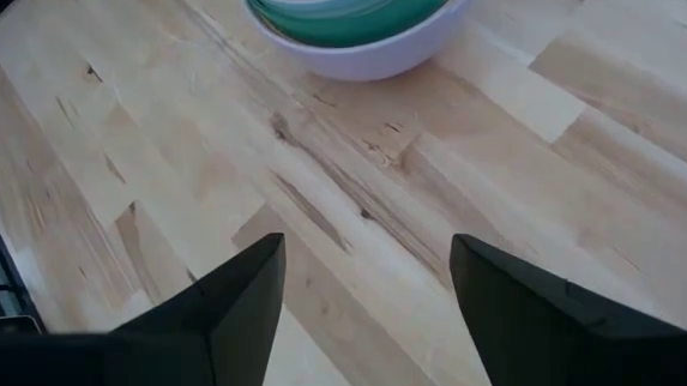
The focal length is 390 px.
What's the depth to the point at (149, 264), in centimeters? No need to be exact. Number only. 34
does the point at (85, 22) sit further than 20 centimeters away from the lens Yes
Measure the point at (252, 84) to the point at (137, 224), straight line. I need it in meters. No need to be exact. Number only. 0.17
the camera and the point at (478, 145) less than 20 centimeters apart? No
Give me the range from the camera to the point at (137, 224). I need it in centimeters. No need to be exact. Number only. 36
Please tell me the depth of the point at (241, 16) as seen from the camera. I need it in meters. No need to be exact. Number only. 0.39
